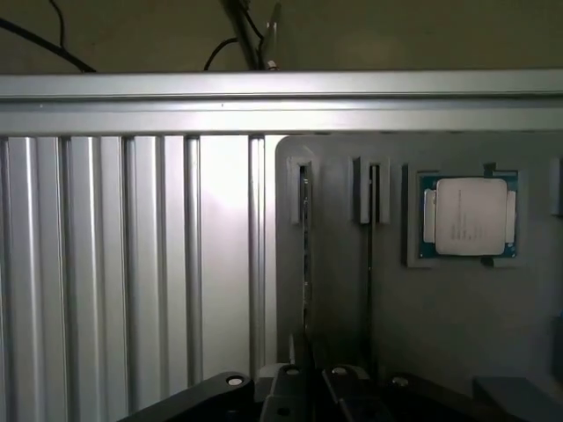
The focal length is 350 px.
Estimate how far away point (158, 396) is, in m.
0.218
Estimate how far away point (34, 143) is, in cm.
21.3
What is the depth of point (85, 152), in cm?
21.2
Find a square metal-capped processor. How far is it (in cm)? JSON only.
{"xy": [470, 202], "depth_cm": 18.4}
